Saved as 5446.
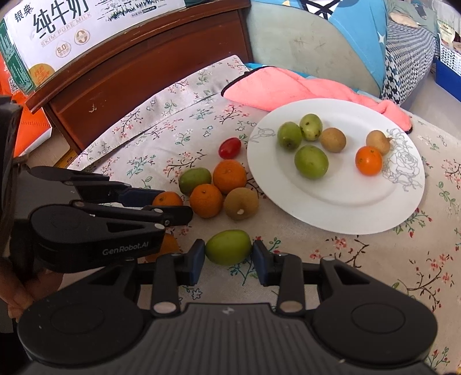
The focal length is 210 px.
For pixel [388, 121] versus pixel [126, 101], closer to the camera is pixel [388, 121].
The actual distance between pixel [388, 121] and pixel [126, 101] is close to 41.8 cm.
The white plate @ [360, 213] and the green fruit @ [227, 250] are 11.6 cm apart.
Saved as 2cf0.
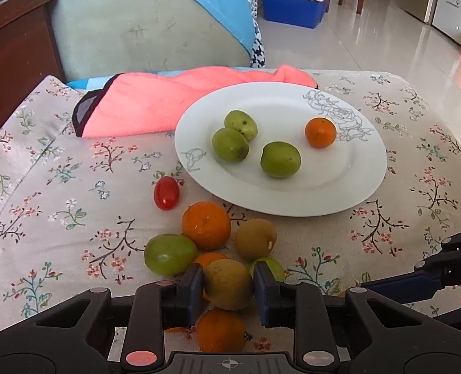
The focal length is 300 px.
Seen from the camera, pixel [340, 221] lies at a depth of 22.3 cm.
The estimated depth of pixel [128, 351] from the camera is 6.2 cm.
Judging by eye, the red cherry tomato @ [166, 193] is 22.9 cm from the camera.
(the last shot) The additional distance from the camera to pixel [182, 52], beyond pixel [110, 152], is 13.6 cm.
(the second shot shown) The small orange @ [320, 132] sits 26.7 cm from the camera.
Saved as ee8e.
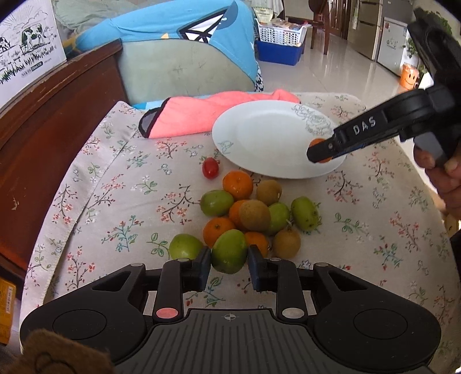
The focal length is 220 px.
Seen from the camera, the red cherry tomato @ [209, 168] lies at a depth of 25.9 cm.
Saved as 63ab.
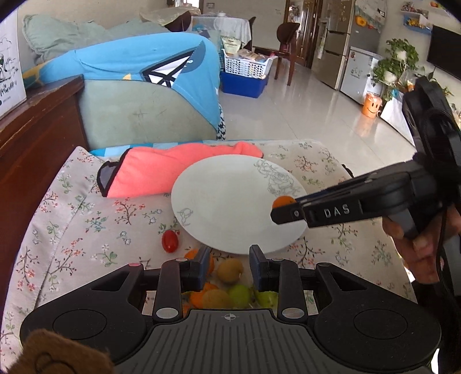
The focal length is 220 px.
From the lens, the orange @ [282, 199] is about 22.8 cm away.
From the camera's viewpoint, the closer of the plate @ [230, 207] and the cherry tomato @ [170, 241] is the cherry tomato.
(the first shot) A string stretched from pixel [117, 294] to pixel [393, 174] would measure 24.5 cm.
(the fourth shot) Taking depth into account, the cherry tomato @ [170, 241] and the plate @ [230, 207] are 10.1 cm apart.
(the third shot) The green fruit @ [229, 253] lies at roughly 13.6 cm from the camera.
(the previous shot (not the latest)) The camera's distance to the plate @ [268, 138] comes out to 30.7 cm.
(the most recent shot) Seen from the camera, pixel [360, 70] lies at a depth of 192.7 cm.
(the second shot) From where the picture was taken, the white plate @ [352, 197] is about 22.7 cm away.
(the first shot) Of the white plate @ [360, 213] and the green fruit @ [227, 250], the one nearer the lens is the green fruit.
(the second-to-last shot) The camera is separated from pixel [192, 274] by 9.8 cm.
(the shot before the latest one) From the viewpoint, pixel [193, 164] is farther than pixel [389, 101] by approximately 18.6 cm.
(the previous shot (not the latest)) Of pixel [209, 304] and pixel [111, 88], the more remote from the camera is pixel [111, 88].
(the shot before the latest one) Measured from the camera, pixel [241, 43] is 36.2 cm away.
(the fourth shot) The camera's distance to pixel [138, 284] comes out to 8.1 cm.
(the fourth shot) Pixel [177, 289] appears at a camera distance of 7.5 cm.
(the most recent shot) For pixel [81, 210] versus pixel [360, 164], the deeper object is pixel [360, 164].
